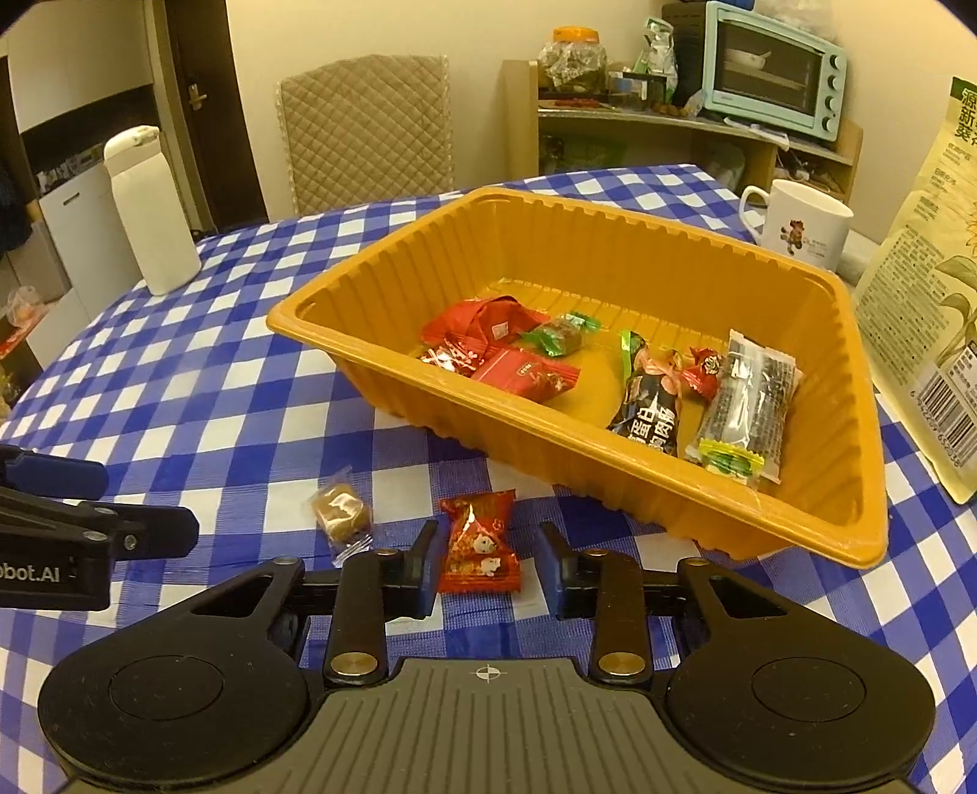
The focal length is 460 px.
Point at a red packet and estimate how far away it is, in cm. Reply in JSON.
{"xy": [480, 560], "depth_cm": 16.9}
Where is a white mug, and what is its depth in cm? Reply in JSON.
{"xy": [805, 227], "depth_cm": 29.1}
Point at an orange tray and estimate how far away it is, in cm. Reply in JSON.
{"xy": [679, 285], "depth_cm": 27.5}
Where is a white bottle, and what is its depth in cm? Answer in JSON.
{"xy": [144, 189], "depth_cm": 31.0}
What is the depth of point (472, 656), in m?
0.153
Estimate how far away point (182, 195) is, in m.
2.216
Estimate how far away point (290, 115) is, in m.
0.854
